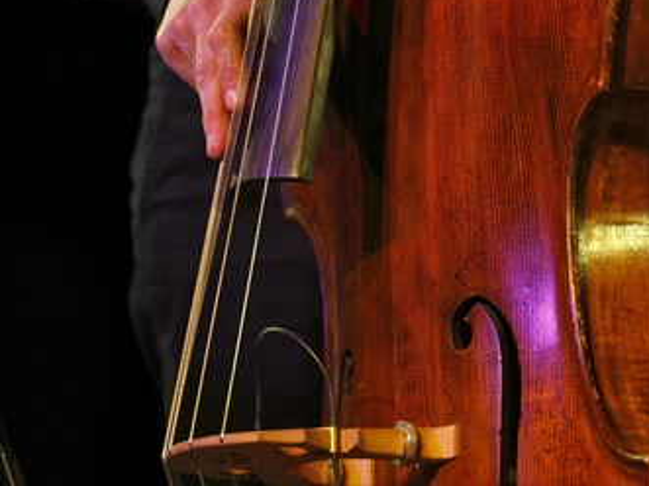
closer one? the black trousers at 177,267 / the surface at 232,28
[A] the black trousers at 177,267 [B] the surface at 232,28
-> [B] the surface at 232,28
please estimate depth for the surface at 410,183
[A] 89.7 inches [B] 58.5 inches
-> [B] 58.5 inches
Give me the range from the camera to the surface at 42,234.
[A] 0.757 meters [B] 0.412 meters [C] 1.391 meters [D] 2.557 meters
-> [D] 2.557 meters
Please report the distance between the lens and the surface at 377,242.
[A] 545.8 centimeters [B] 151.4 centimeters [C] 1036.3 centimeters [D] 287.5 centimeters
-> [B] 151.4 centimeters
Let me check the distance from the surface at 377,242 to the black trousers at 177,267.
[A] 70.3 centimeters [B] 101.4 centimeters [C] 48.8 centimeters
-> [C] 48.8 centimeters
